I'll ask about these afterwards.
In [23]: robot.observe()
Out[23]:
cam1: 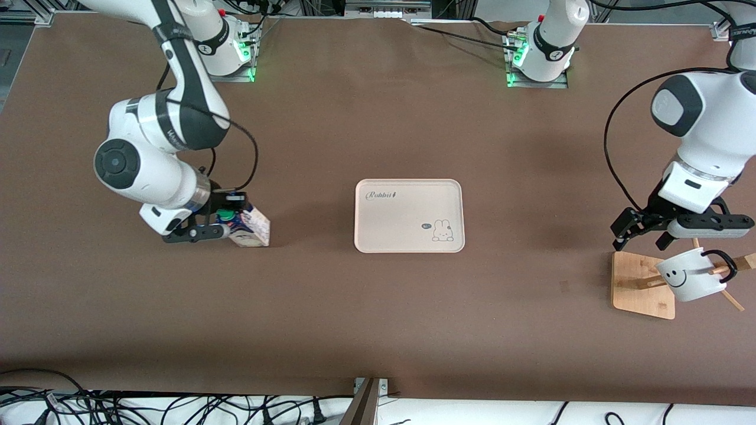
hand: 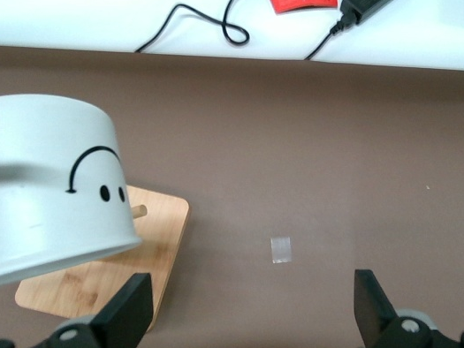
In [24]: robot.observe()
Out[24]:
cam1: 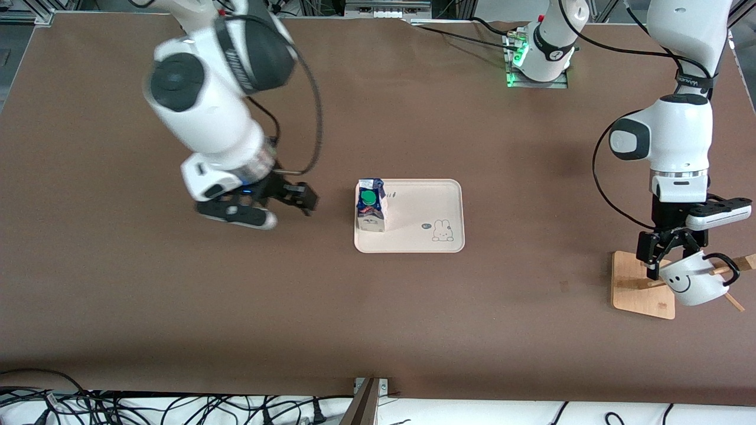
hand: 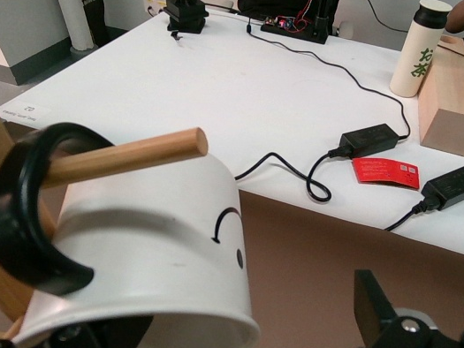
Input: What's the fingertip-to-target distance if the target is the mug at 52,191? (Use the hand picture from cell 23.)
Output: 106 mm.
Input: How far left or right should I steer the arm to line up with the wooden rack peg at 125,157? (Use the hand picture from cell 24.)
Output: Left 40 mm.
